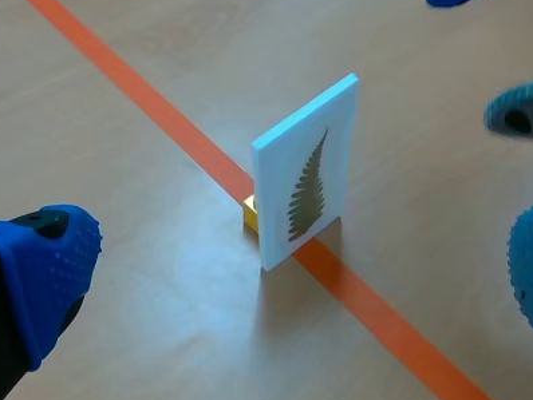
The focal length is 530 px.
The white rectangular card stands 3.8 in high.
